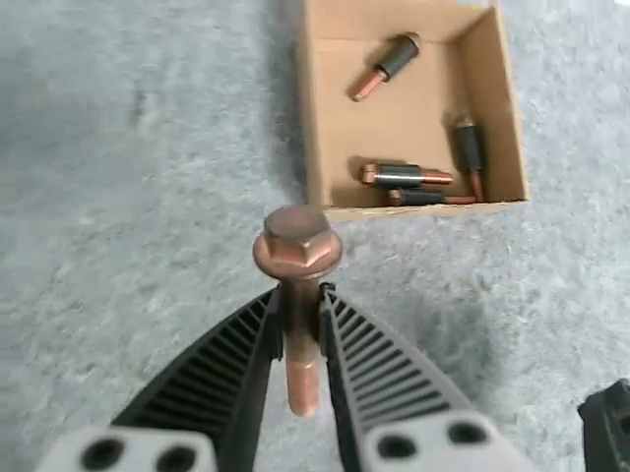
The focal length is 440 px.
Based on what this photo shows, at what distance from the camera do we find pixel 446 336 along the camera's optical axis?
33.5 cm

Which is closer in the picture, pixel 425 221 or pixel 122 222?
pixel 122 222

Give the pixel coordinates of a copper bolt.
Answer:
[297,249]

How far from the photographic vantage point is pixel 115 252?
30.4 centimetres

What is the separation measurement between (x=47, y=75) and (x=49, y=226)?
109 mm

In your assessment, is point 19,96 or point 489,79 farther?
point 489,79

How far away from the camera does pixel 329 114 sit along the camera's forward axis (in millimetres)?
345

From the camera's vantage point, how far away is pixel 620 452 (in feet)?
0.771

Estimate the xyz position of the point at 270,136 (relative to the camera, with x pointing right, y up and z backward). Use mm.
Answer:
(-35, 76, -337)

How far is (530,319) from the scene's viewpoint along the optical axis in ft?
1.147

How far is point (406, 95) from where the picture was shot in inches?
14.15

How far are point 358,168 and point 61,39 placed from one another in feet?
0.774

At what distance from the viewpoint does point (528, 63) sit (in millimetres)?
387

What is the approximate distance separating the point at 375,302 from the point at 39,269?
231 millimetres

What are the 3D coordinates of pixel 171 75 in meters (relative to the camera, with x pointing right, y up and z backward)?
(-0.107, 0.119, -0.331)

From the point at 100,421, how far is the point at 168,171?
0.564 ft

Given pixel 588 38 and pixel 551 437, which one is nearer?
pixel 551 437

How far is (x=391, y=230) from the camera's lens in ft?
1.120
